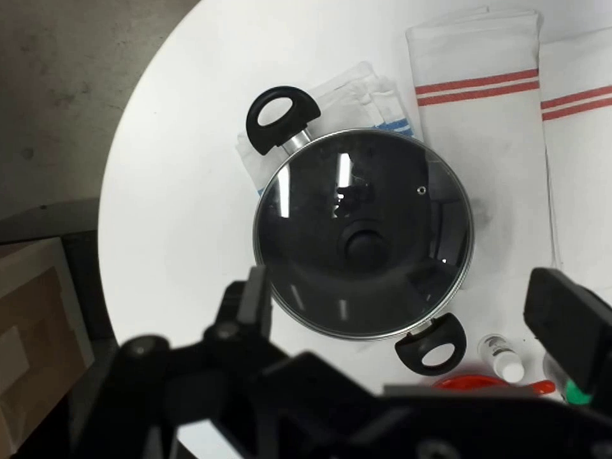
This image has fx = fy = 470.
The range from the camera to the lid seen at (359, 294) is 22.1 inches.
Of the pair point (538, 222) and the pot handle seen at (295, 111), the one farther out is point (538, 222).
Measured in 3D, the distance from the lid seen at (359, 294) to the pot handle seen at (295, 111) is 8.9 inches.
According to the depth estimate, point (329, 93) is 23.4 inches from the camera.
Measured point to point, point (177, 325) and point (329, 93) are 16.2 inches apart.
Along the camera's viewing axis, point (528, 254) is 25.1 inches out.
